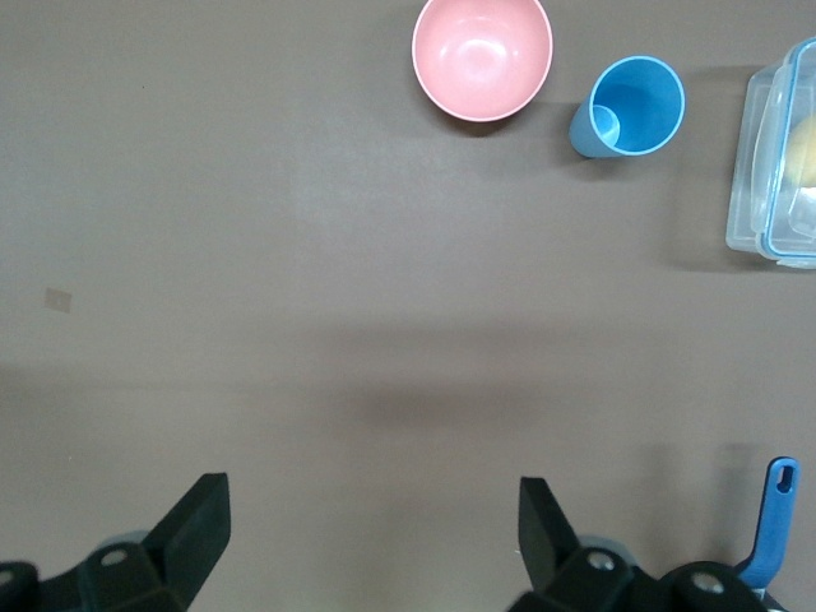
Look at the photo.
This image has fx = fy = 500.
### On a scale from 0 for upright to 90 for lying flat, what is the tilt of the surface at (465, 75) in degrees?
about 83 degrees

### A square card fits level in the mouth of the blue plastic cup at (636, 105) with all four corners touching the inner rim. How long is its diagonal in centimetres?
about 7.5 cm

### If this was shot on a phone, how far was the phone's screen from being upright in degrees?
about 82 degrees

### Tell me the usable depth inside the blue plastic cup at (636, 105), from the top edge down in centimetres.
about 10.0 cm

